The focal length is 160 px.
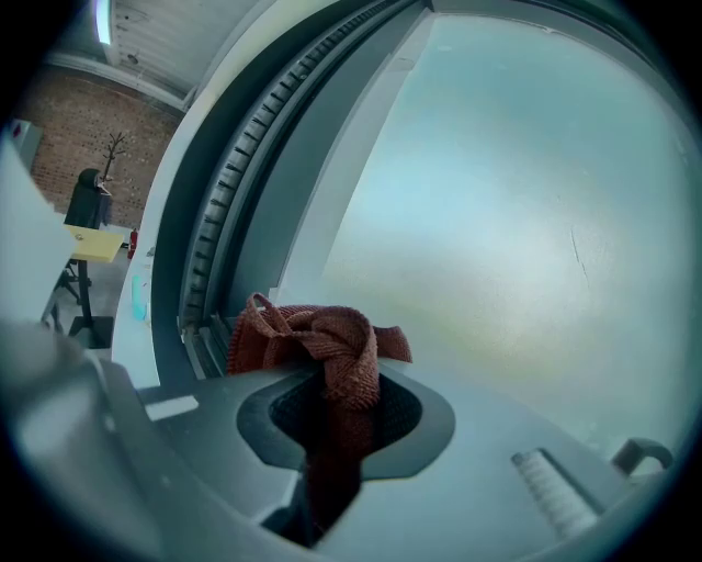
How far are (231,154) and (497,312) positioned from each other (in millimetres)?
214

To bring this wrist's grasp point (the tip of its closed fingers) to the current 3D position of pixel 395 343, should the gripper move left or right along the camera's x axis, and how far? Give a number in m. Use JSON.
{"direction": "right", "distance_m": 0.036}

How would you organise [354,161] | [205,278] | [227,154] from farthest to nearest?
[354,161] > [205,278] > [227,154]

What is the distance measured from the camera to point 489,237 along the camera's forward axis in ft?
0.286

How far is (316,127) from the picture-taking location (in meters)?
0.124

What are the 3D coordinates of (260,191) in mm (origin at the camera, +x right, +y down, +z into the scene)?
(-73, -68, 117)

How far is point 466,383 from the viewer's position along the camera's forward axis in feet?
0.273

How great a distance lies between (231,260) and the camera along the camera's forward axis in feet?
0.401

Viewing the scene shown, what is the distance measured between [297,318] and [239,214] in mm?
96

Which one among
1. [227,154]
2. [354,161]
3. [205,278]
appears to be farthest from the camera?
[354,161]

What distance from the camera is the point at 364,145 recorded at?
137 millimetres

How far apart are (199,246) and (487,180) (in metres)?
0.221

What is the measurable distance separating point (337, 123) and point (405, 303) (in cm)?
18.8

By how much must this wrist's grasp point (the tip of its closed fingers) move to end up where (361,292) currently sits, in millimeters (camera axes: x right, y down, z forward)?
(15, -40, 19)

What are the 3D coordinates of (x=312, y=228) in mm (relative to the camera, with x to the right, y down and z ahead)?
(-37, -45, 155)

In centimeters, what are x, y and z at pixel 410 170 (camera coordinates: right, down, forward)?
(4.8, -8.3, 11.5)

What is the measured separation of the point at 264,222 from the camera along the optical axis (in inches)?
5.13

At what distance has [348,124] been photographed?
146 mm

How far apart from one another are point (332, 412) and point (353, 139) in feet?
0.727

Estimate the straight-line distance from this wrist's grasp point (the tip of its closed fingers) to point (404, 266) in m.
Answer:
0.074

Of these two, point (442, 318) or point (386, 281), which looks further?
point (386, 281)

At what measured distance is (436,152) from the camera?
0.348ft

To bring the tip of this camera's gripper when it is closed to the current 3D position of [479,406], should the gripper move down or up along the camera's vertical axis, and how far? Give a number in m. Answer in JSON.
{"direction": "down", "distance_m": 0.034}

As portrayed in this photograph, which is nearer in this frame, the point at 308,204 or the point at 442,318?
the point at 442,318

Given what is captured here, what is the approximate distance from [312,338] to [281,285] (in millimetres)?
99

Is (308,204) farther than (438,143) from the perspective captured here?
Yes

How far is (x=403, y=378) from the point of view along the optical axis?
0.072 meters
